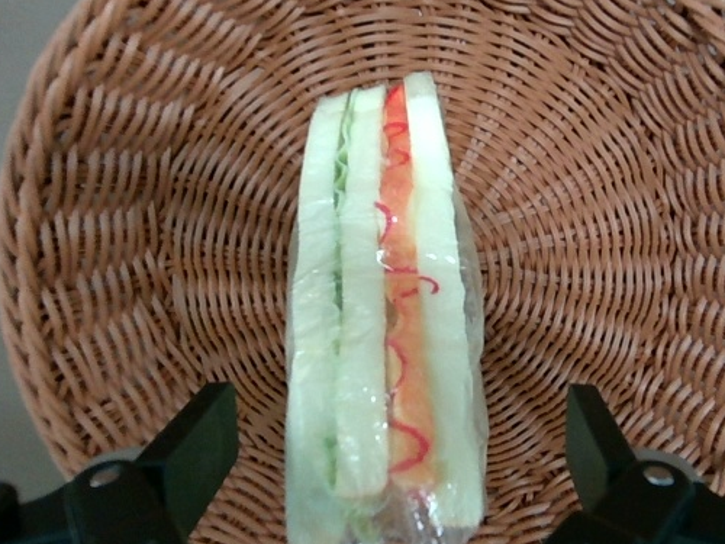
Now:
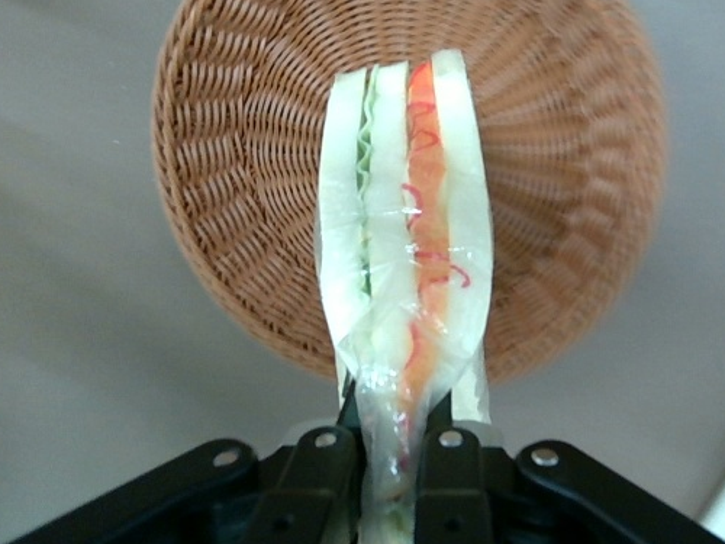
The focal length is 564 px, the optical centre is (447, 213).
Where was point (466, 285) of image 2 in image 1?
moved
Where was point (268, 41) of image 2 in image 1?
[228, 72]
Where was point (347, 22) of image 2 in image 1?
[357, 64]
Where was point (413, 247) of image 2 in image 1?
moved
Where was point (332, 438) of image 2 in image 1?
on the gripper
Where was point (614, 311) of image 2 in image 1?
hidden
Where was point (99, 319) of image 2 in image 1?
out of view
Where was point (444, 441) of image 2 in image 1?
on the gripper
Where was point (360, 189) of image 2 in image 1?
moved
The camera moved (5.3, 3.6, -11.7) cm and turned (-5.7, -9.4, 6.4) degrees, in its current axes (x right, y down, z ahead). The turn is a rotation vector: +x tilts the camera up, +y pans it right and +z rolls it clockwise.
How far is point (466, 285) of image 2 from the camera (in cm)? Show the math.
Same point in image 1: it moved, so can't triangulate
Estimated depth ~ 14.4 cm
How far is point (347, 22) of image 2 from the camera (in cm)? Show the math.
Same point in image 1: (357, 64)
Lens distortion: small
With the camera's turn undone = (357, 64) rotated by (5.7, 9.4, -6.4) degrees = (429, 11)
Parallax in x = 429 - 347 = 82 px
Pixels from centre = 429 - 447 = -18 px
Depth = (focal length * move right - pixels from centre * move ahead) / parallax = (564 * 5.3 - (-18) * (-11.7)) / 82 = (2989.2 - 210.6) / 82 = 2778.6 / 82 = 33.9 cm
